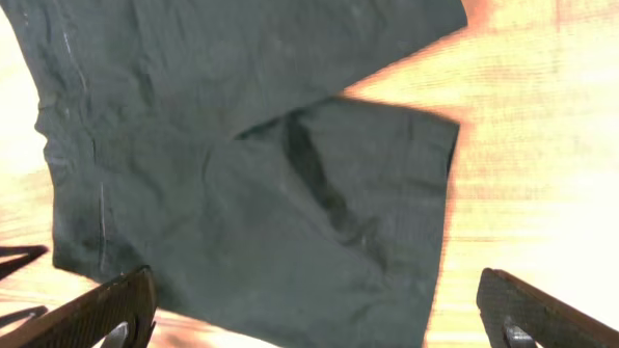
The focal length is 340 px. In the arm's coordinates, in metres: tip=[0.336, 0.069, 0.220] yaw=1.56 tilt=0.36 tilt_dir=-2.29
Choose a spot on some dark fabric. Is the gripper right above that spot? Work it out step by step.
Dark fabric: at (245, 181)
Going straight down, the gripper lands at: (394, 151)
Error right in the image: about -0.159 m
Error up in the image: about -0.043 m
Image right, in the arm's axes = (cos(yaw), sin(yaw)) = (cos(1.56), sin(1.56)) = (0.011, 1.000)
Image up, in the arm's axes = (-sin(yaw), cos(yaw)) = (-1.000, 0.011)
Move = error right * image right + error up * image up = -0.159 * (0.011, 1.000) + (-0.043) * (-1.000, 0.011) = (0.041, -0.159) m
Goal = tip + move = (0.336, 0.069) + (0.041, -0.159) = (0.377, -0.090) m
Distance to move = sqrt(0.041^2 + (-0.159)^2) = 0.164 m
Lined up (within 0.02 m)? 0.164 >= 0.02, so no
